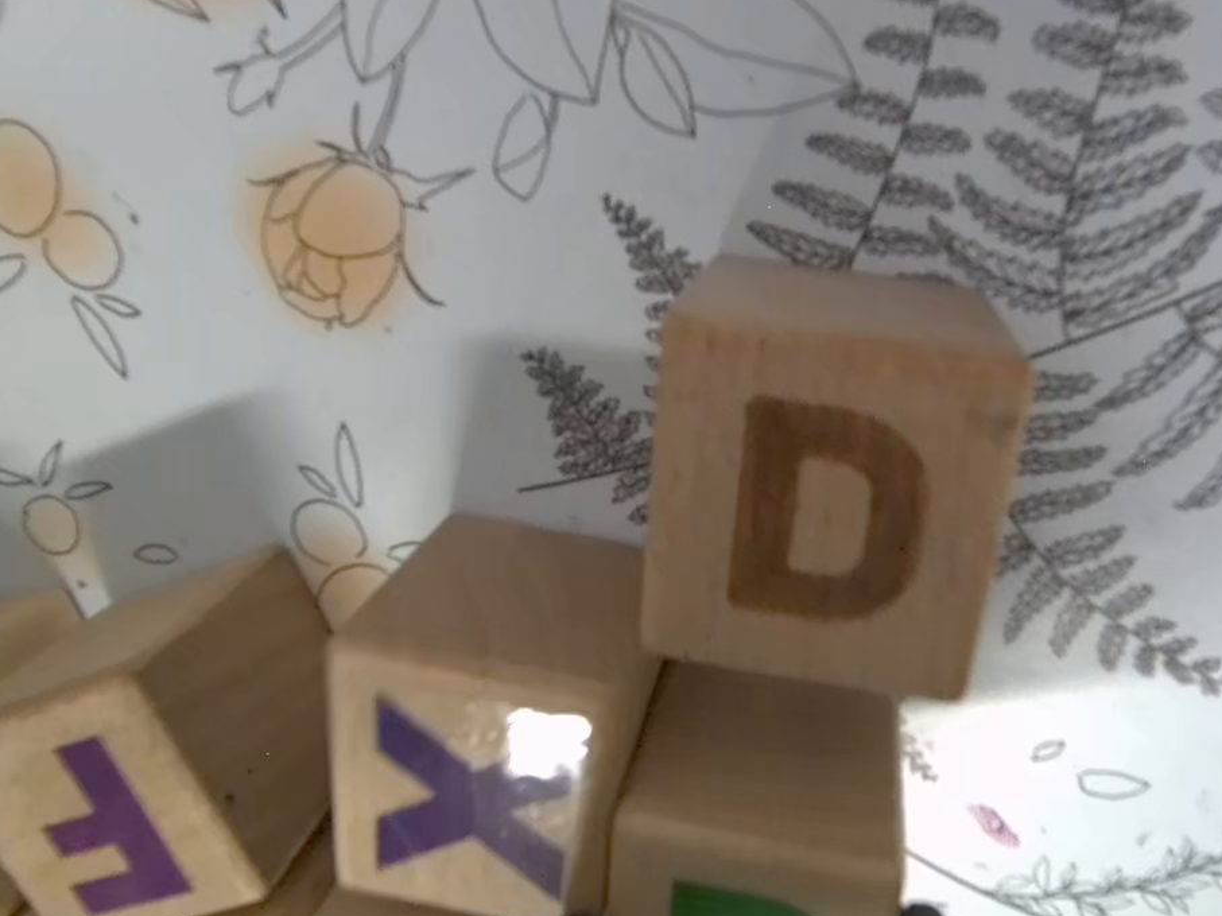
Prompt: Which direction should the green letter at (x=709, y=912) be nudged, right or left, to bring it sideways toward the pale block at (x=493, y=670) in the picture? Answer in JSON.
Response: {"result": "left"}

Prompt: If a laser pointer's dot moved from the pale block at (x=493, y=670) to the green letter on a screen displaying this picture, would it travel left or right? Answer in JSON.
Response: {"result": "right"}

